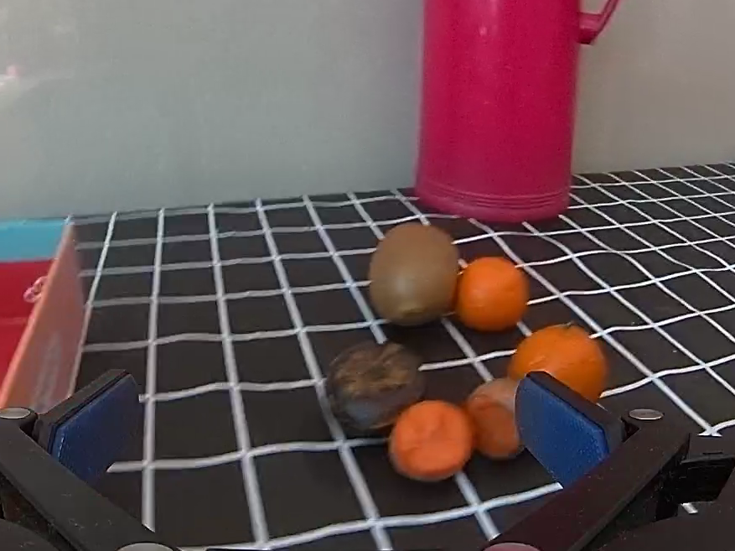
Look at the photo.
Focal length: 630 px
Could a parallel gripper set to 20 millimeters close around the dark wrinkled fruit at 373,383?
nope
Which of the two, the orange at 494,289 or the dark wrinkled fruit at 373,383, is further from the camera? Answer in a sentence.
In terms of distance to the camera, between the orange at 494,289 and the dark wrinkled fruit at 373,383 the larger belongs to the orange.
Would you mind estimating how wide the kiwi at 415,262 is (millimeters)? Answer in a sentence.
The kiwi at 415,262 is approximately 46 millimeters in width.
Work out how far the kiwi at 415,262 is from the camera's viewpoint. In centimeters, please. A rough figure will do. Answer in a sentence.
The range from the camera to the kiwi at 415,262 is 31 centimeters.
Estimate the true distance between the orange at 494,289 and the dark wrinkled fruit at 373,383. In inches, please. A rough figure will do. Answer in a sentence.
The dark wrinkled fruit at 373,383 lies at a distance from the orange at 494,289 of about 4 inches.
